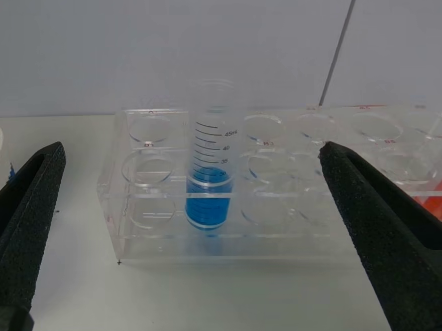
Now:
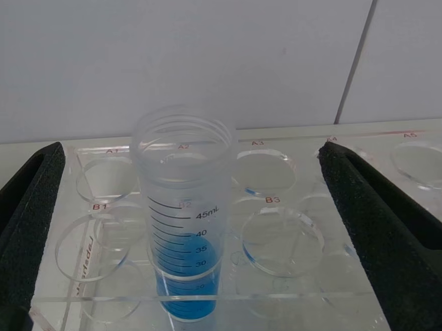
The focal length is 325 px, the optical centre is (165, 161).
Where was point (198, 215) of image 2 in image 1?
[226, 134]
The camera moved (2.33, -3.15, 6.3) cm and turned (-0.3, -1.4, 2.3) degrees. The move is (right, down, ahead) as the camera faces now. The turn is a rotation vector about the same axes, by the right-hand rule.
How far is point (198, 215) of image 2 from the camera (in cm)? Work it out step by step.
Same point in image 1: (226, 134)
Lens distortion: small
With the camera's turn undone = (226, 134) rotated by (0.3, 1.4, -2.3) degrees = (233, 130)
Disparity in y = 130 - 215 = -85 px
Pixels from centre = 130 - 161 = -31 px
Depth = (focal length × move down - pixels from centre × move ahead) / disparity = (325 × (-3.15) - (-31) × 6.3) / (-85) = (-1023.75 - (-195.3)) / (-85) = -828.45 / (-85) = 9.7 cm
